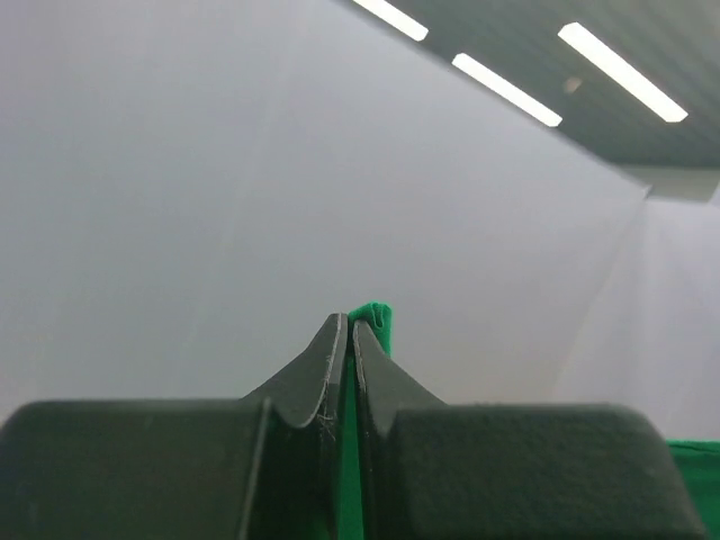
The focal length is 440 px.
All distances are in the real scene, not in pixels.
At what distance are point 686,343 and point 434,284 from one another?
1.569ft

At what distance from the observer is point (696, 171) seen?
3371mm

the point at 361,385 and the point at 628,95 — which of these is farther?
the point at 628,95

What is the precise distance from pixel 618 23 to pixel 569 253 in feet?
6.408

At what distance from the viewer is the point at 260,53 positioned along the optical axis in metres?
0.641

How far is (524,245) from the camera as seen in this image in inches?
35.48

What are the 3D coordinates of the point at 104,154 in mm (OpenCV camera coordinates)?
(-342, -165, 605)

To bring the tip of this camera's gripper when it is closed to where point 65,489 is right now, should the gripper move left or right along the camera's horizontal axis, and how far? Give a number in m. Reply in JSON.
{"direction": "left", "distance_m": 0.018}

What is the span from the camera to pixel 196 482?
0.029 meters

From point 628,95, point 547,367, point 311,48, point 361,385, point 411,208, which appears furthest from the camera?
point 628,95

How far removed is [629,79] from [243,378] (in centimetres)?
288.5

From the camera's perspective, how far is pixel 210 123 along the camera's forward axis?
2.113 ft

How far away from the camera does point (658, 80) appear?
99.92 inches

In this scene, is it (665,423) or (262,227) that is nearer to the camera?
(262,227)

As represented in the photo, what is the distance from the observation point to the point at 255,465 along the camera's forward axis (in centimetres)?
3.2

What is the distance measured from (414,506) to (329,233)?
2.385 ft

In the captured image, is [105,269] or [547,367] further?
[547,367]

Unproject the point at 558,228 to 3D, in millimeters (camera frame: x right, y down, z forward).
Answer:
(434, -95, 919)

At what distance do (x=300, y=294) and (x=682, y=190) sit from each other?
12.616ft

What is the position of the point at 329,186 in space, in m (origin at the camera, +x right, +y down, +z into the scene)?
(-0.037, -0.145, 0.730)

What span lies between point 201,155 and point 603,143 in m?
3.732

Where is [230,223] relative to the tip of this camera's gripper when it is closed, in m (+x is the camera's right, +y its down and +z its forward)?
(-0.187, -0.097, 0.538)

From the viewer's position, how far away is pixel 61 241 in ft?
1.995

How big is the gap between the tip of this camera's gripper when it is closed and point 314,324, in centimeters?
63.6

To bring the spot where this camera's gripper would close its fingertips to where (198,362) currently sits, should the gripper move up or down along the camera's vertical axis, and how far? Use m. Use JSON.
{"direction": "down", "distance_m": 0.126}

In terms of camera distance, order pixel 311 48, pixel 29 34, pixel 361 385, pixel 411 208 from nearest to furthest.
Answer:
pixel 361 385, pixel 29 34, pixel 311 48, pixel 411 208

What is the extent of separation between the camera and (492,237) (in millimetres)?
869
